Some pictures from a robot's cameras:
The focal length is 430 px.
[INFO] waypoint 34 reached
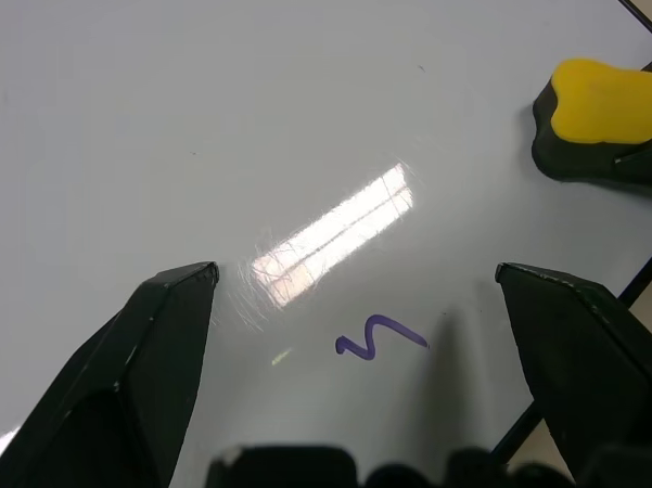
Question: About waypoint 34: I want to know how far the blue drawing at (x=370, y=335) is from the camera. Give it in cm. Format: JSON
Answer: {"value_cm": 11.1}

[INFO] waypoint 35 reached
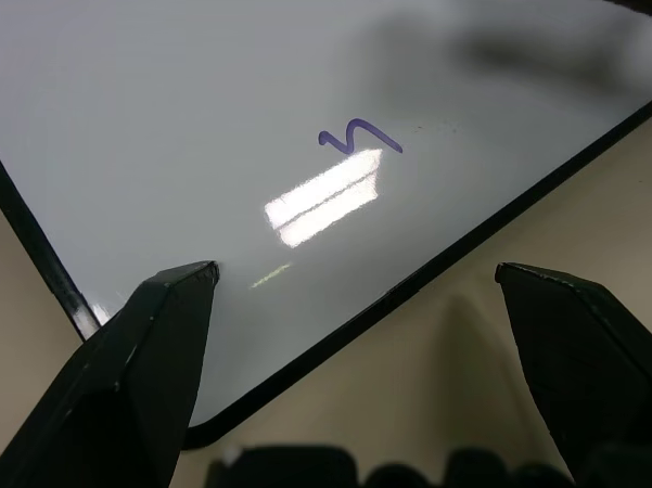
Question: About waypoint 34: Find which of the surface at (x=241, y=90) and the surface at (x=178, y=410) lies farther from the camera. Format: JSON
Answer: {"value": "surface at (x=241, y=90)"}

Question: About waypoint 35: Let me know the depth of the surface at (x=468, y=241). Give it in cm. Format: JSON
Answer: {"value_cm": 11.8}

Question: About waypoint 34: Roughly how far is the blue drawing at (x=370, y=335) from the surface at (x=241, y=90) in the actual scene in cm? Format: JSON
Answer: {"value_cm": 8.2}

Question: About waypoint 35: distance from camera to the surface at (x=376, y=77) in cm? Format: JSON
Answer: {"value_cm": 12.7}

